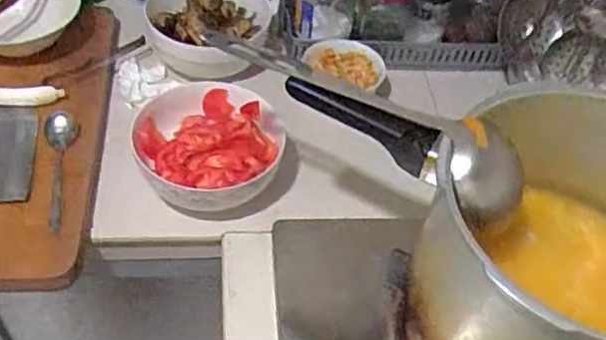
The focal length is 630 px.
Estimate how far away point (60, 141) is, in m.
0.738
